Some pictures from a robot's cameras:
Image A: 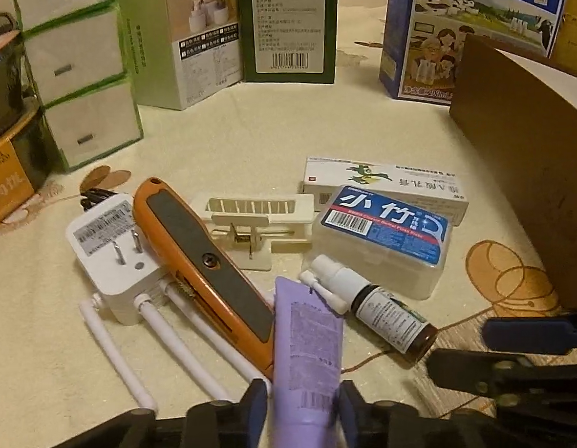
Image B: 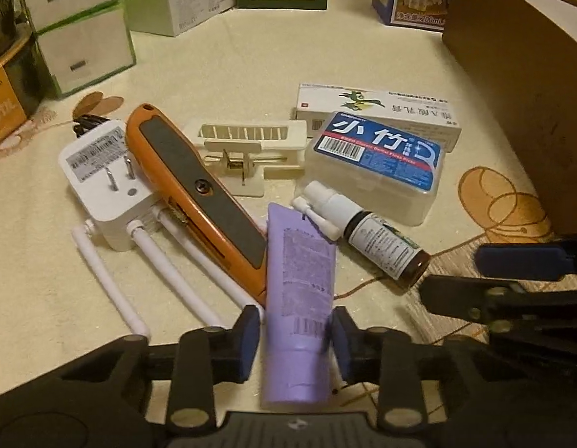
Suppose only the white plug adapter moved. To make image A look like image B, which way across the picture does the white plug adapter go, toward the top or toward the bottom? toward the top
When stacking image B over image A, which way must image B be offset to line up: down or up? down
